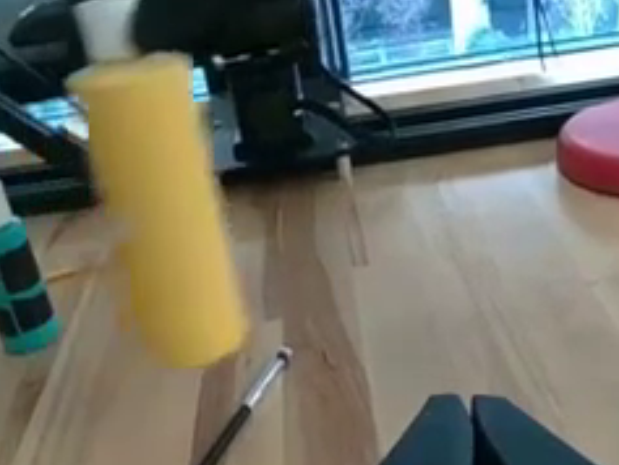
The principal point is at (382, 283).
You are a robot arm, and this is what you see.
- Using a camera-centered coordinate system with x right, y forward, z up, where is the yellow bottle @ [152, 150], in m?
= (-0.100, 0.347, 0.054)
